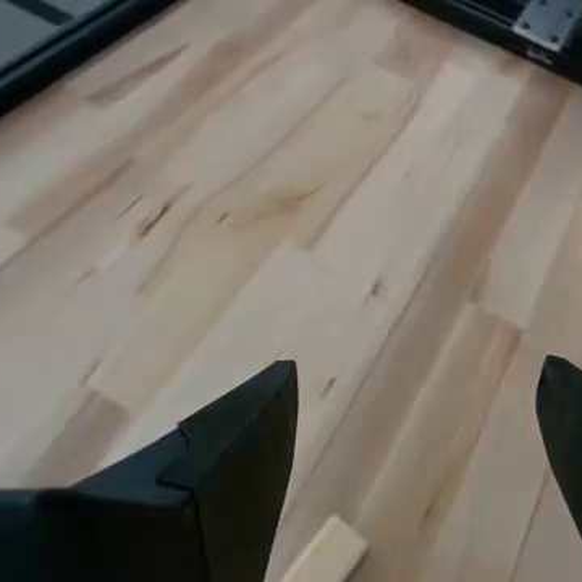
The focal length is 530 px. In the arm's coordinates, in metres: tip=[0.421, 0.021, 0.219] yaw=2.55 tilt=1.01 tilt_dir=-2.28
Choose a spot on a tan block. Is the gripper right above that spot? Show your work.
Tan block: pixel (327, 555)
Going straight down, the gripper lands at: (314, 569)
Offset right in the picture ≈ 0.006 m
Offset up in the picture ≈ 0.007 m
Picture right, in the arm's axes = (cos(yaw), sin(yaw)) = (cos(2.55), sin(2.55)) = (-0.830, 0.558)
Picture up, in the arm's axes = (-sin(yaw), cos(yaw)) = (-0.558, -0.830)
Move = offset right × picture right + offset up × picture up = 0.006 × (-0.830, 0.558) + 0.007 × (-0.558, -0.830) = (-0.009, -0.002) m
Target = tip + move = (0.421, 0.021) + (-0.009, -0.002) = (0.412, 0.019) m
Distance to move = √((-0.009)² + (-0.002)²) = 0.009 m
Lined up (within 0.02 m)? 0.009 < 0.02, so yes
